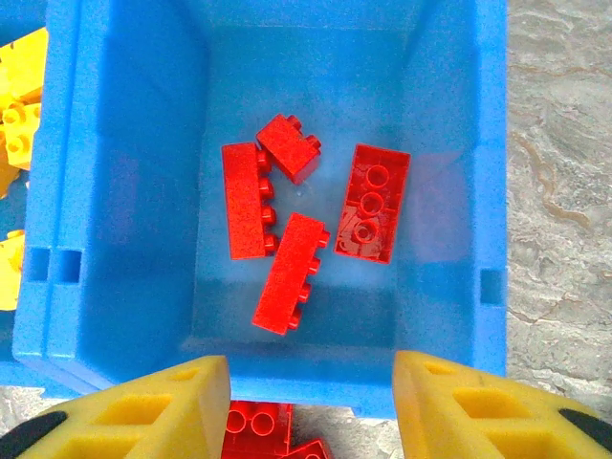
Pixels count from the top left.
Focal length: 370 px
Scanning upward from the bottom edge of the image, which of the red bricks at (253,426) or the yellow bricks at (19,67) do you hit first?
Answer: The red bricks.
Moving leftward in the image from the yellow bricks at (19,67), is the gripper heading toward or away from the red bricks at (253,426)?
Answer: Away from.
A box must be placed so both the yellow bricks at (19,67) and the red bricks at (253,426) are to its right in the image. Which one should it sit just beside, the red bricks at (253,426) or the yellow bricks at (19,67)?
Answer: The yellow bricks.
